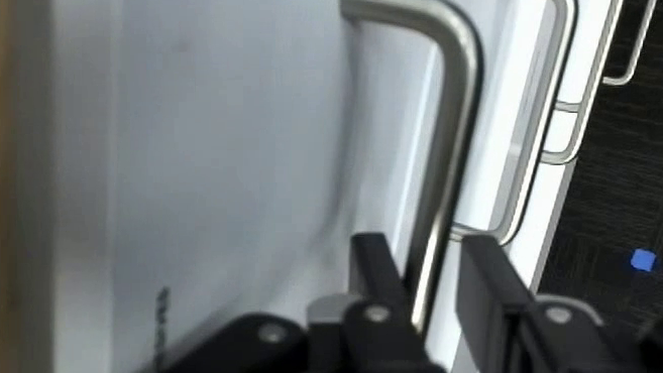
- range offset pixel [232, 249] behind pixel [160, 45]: 34 mm
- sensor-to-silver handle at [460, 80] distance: 138 mm
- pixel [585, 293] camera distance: 928 mm
